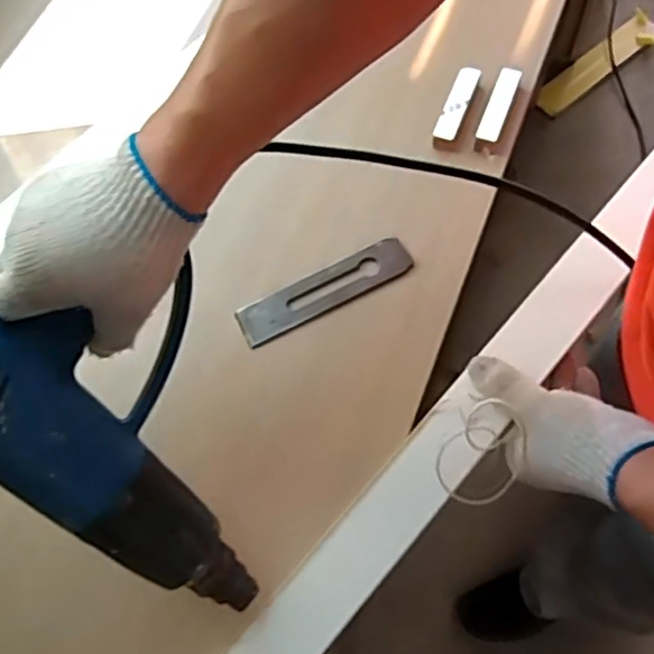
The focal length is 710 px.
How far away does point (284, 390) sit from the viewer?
1.911ft

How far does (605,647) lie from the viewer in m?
1.164

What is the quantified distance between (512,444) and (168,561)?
257mm

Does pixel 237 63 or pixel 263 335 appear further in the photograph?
pixel 263 335

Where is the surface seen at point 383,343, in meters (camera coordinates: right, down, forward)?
(0.047, 0.013, 0.596)

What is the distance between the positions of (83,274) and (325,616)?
11.23 inches

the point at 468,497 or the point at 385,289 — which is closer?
the point at 468,497

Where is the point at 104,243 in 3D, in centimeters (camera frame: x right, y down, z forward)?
(-12.2, -4.6, 38.4)

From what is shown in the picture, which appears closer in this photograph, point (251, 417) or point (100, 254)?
point (100, 254)

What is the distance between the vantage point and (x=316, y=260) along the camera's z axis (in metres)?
0.622

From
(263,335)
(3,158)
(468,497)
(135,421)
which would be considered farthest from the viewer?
(3,158)

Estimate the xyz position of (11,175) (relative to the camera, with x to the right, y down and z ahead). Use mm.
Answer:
(-322, -155, 710)

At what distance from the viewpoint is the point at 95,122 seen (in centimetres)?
70.5

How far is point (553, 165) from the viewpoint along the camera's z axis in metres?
1.586

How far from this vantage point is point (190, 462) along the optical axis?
54.8 cm

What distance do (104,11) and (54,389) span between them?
562 mm

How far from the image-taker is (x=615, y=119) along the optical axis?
5.340 ft

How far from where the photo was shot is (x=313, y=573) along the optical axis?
50.8 cm

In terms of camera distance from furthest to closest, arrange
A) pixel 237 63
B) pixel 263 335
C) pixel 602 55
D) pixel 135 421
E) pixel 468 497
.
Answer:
1. pixel 602 55
2. pixel 263 335
3. pixel 468 497
4. pixel 135 421
5. pixel 237 63

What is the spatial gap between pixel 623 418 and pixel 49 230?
1.260 feet

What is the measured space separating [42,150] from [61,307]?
14.15 inches

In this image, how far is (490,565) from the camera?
1.198 m

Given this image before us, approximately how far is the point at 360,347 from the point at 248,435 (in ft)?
0.388
